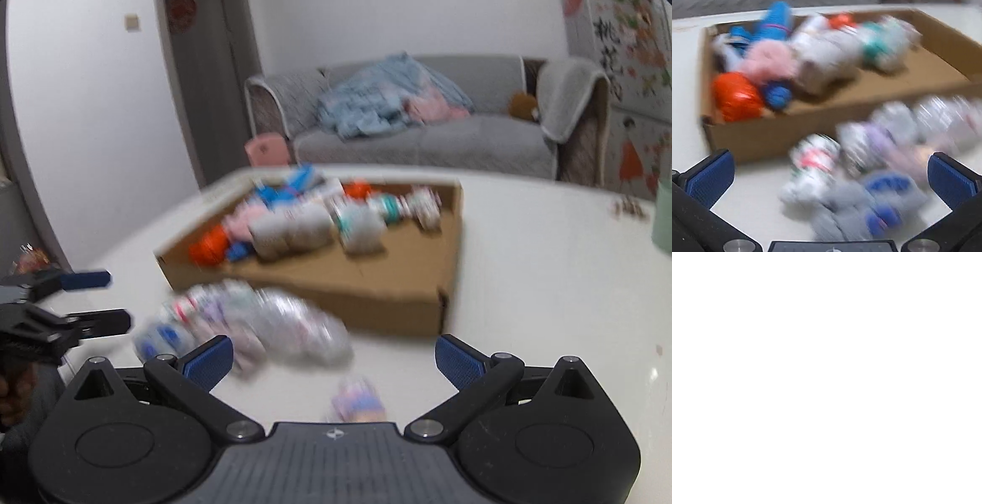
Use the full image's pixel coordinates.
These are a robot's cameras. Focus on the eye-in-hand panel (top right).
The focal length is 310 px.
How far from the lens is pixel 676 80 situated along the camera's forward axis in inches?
13.92

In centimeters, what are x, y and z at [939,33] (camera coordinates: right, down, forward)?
(15.5, -12.3, 39.4)

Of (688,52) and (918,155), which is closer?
(918,155)

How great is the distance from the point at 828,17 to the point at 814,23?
0.046m

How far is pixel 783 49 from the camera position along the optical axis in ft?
1.003

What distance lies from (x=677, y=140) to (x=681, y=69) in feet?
0.499

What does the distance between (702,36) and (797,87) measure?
0.445ft

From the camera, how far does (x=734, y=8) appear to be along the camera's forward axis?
1108 mm

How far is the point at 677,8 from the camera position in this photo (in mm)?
1039

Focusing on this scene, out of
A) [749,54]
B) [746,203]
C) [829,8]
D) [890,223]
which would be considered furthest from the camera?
[829,8]

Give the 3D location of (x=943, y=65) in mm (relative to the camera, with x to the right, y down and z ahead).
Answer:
(154, -77, 385)

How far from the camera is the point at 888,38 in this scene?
0.355 metres

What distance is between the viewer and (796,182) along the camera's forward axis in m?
0.206

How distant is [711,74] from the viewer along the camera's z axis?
301 mm

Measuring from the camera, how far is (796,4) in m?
1.168

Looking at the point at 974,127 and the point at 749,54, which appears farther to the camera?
the point at 749,54

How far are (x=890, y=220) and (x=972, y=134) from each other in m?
0.120
